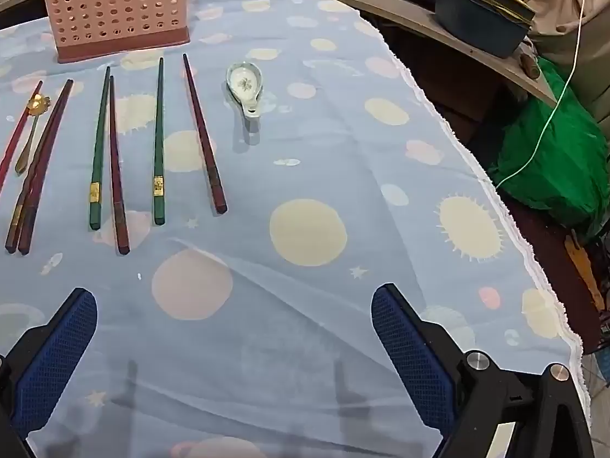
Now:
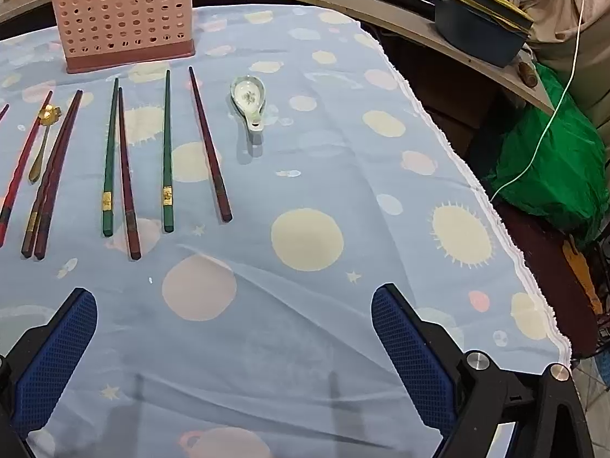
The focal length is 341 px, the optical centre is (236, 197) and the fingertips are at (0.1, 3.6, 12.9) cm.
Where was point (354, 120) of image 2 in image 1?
[356, 107]
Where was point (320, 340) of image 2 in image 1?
[325, 343]
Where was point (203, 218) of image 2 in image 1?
[197, 210]
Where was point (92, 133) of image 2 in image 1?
[82, 122]
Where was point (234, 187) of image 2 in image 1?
[230, 177]
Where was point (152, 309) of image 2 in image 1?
[142, 307]
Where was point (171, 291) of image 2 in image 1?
[161, 288]
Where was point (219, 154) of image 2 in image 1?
[213, 143]
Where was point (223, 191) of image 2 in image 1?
[218, 181]
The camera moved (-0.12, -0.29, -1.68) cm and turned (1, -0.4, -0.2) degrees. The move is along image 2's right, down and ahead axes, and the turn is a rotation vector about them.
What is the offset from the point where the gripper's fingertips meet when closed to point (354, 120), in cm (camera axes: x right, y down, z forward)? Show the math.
In image 1: (356, 107)
Lens distortion: small
Without the rotation = (356, 107) rotated by (-1, 0.4, 0.2) degrees = (358, 114)
Shift in y = 114 − 120 = -6 px, too small to triangulate
Estimated depth ≈ 33.6 cm
Right of the camera ≈ 12.5 cm
Down from the camera ≈ -8.1 cm
Offset = (right, down, depth) − fingertips = (12.5, -8.1, 33.6) − (0.1, 3.6, 12.9) = (12.4, -11.7, 20.7) cm
Would closing now pinch that exact spot? no
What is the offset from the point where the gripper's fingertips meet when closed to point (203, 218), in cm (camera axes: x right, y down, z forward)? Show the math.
In image 1: (197, 210)
Lens distortion: small
Without the rotation = (197, 210) rotated by (-1, 0.4, 0.2) degrees = (199, 216)
Shift in x = 199 − 203 = -4 px, too small to triangulate
Estimated depth ≈ 25.4 cm
Right of the camera = (x − centre x) × depth / focal length = (203 − 236) × 25.4 / 341 = -2.5 cm
Down from the camera = (y − centre y) × depth / focal length = (218 − 197) × 25.4 / 341 = 1.6 cm
Offset = (right, down, depth) − fingertips = (-2.5, 1.6, 25.4) − (0.1, 3.6, 12.9) = (-2.6, -2.0, 12.5) cm
Would closing now pinch that exact spot? no
